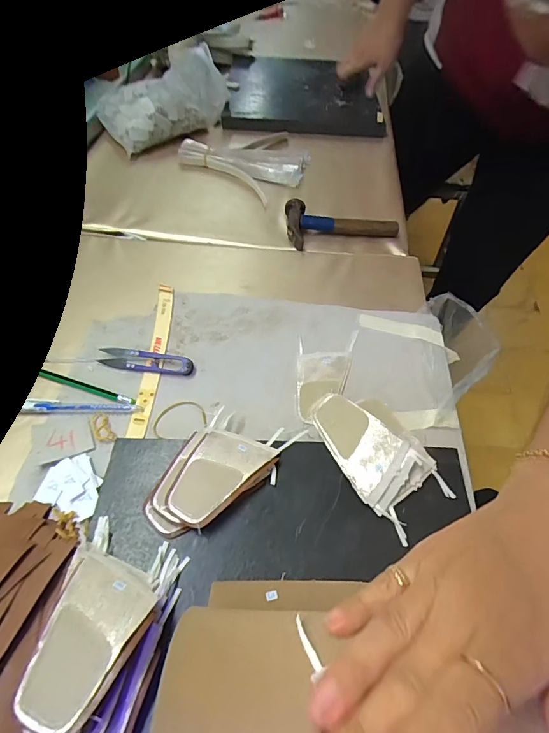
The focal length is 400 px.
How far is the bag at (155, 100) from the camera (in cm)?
68.2
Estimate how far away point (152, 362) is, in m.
0.416
